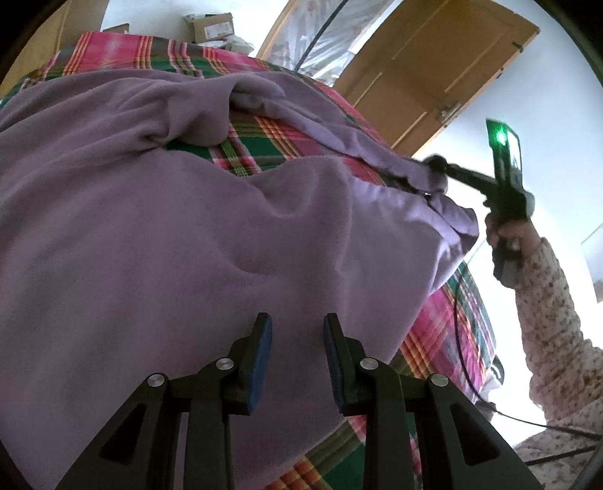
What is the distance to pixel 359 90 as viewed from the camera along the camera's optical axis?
4.519ft

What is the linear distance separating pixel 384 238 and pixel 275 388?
16.5 centimetres

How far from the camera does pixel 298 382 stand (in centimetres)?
11.2

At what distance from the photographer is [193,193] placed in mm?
137

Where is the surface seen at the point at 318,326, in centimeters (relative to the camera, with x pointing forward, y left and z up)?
(13.0, -1.1, -3.8)

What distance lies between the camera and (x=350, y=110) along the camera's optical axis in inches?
17.69

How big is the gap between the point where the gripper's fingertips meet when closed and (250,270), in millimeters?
40

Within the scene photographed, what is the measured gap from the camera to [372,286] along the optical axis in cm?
17.2

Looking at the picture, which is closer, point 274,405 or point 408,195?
point 274,405

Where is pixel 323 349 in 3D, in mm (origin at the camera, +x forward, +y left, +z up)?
(124, -13, -51)

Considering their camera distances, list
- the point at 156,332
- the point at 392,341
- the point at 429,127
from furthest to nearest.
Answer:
the point at 429,127, the point at 392,341, the point at 156,332

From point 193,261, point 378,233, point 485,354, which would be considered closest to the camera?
point 193,261

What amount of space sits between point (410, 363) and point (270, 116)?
0.30 meters

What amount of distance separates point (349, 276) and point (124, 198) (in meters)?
0.17

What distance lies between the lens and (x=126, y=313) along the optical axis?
9.1 cm

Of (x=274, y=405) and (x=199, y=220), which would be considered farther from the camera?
(x=199, y=220)

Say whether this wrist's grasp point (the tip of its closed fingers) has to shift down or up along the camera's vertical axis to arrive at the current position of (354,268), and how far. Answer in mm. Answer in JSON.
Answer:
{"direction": "up", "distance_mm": 28}

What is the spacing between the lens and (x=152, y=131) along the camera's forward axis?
0.12 m

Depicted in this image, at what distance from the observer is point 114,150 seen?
10.9 centimetres

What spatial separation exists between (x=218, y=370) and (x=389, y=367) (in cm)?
6.2

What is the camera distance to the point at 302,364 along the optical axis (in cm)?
11.7

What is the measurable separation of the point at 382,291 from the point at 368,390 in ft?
0.37

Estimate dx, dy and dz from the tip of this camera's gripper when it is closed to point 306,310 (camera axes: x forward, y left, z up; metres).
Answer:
(0.002, -0.004, 0.005)

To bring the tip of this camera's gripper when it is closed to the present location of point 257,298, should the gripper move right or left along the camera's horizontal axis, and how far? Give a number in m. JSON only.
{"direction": "left", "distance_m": 0.023}

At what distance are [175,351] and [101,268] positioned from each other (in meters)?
0.06

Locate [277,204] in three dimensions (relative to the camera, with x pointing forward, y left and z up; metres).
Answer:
(0.158, 0.015, 0.038)
